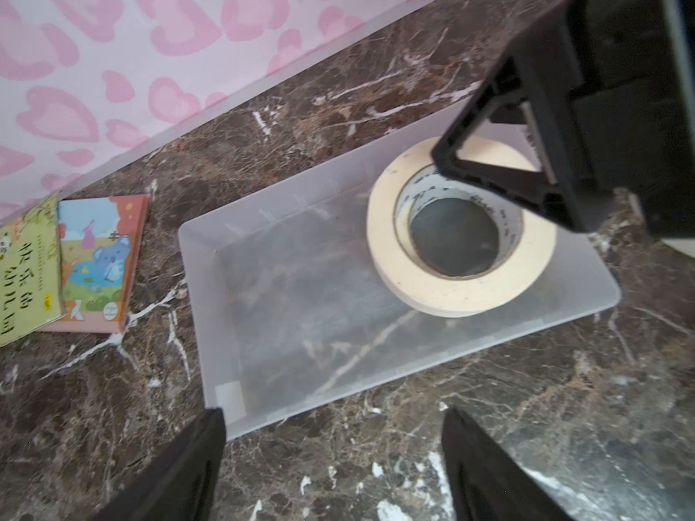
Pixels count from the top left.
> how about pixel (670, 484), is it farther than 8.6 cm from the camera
Yes
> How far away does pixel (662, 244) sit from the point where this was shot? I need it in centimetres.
Depth: 24.5 cm.
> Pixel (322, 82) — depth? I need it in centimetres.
That's 33.7 cm.
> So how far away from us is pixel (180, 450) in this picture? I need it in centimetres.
Estimated at 7.2 cm.
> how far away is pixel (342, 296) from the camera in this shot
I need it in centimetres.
27.1 cm, roughly.
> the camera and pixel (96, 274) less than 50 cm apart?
Yes
